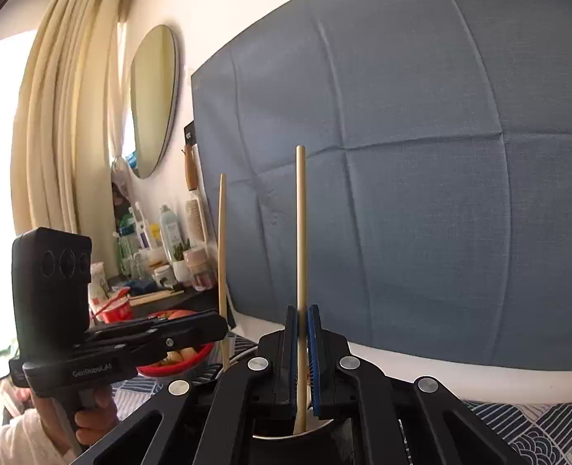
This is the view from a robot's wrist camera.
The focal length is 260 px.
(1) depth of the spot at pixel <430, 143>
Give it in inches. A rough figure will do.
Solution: 10 inches
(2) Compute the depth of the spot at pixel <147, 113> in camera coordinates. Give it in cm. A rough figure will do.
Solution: 74 centimetres
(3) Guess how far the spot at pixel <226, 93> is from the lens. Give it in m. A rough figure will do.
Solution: 0.46 metres
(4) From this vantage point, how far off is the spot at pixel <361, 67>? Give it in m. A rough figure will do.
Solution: 0.28 metres
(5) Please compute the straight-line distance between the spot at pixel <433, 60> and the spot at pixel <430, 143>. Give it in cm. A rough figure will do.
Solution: 11 centimetres
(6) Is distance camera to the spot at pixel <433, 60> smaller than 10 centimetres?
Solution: no
